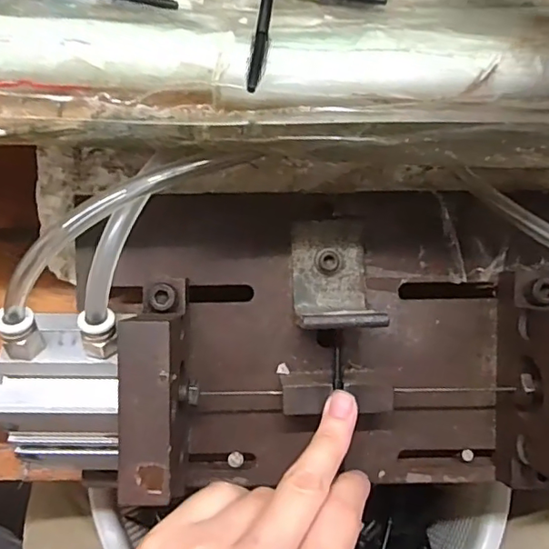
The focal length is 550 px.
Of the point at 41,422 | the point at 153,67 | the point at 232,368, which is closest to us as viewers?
the point at 153,67

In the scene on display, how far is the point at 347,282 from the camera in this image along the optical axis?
0.271 meters

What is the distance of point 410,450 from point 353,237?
0.368 ft

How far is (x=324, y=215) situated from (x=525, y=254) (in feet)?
0.339

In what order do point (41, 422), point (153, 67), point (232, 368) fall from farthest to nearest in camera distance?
1. point (232, 368)
2. point (41, 422)
3. point (153, 67)

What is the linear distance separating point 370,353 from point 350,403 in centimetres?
4.4

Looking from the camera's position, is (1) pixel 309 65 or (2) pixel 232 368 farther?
(2) pixel 232 368

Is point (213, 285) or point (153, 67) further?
point (213, 285)

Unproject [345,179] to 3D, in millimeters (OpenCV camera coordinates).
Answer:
(36, -48, 294)

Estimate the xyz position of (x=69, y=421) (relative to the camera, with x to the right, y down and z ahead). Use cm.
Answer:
(-8.7, 6.3, 22.2)

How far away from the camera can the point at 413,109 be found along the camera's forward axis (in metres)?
0.196

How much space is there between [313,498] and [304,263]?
0.372 ft

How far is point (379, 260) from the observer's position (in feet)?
0.908

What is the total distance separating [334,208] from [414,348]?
8.1 centimetres

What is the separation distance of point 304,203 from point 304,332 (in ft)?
0.210

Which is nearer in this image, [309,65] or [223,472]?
[309,65]

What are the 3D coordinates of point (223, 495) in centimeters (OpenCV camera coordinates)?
(-2.1, 8.8, 20.9)

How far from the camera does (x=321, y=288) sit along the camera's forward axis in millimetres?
270

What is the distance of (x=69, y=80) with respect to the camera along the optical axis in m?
0.189

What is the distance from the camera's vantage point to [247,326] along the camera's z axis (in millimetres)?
272

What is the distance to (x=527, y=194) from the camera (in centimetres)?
28.6

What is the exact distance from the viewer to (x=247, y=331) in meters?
0.272

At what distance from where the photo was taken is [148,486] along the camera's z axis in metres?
0.200
